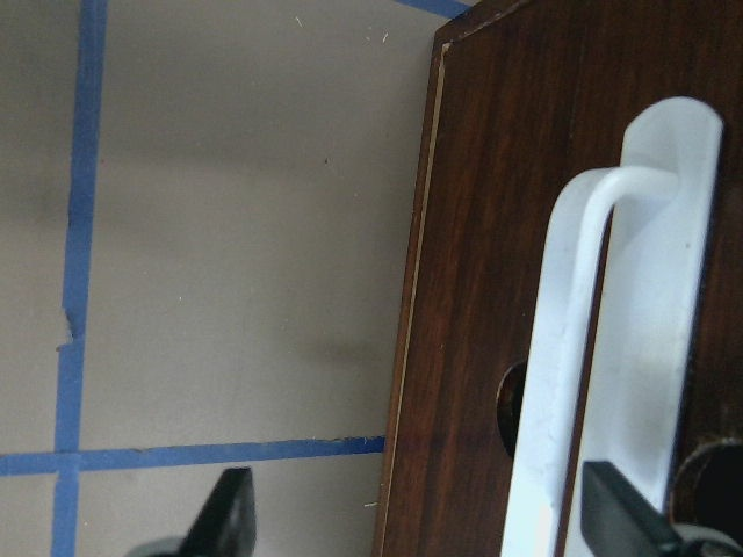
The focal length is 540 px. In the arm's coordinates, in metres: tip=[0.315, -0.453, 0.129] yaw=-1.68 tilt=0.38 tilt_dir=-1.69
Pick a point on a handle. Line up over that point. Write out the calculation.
Handle: pixel (656, 192)
Spot straight below the gripper: (304, 367)
Gap right in the image ≈ 0.054 m
Gap up in the image ≈ 0.082 m
Image right, in the arm's axes = (cos(yaw), sin(yaw)) = (cos(-1.68), sin(-1.68)) = (-0.109, -0.994)
Image up, in the arm's axes = (-sin(yaw), cos(yaw)) = (0.994, -0.109)
Move = gap right × image right + gap up × image up = 0.054 × (-0.109, -0.994) + 0.082 × (0.994, -0.109) = (0.076, -0.063) m
Target = tip + move = (0.315, -0.453) + (0.076, -0.063) = (0.391, -0.516) m
Distance to move = √(0.076² + (-0.063)²) = 0.099 m
Already lined up (within 0.02 m)? 0.099 ≥ 0.02, so no
